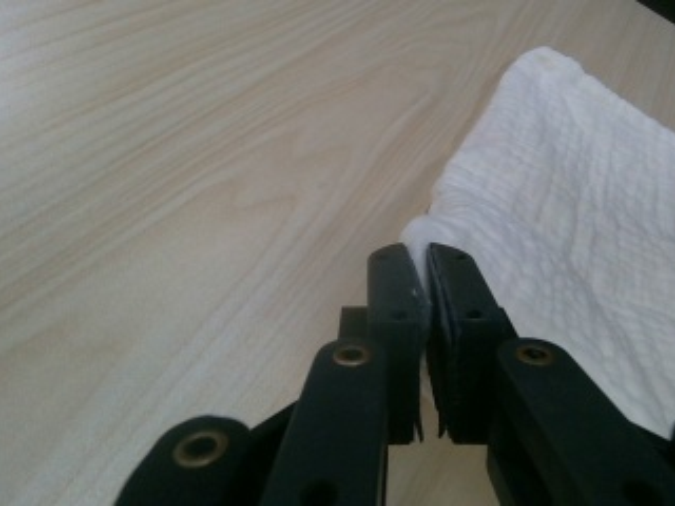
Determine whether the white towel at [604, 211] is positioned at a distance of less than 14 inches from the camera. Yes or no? Yes.
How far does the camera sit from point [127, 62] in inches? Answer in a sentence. I'd estimate 8.0 inches.
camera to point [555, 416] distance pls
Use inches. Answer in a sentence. I'd say 2.2 inches.
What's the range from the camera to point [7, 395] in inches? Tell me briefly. About 5.0 inches.
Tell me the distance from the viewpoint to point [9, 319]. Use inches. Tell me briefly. Somewhere near 5.4 inches.
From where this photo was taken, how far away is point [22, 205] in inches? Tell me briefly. Roughly 6.2 inches.
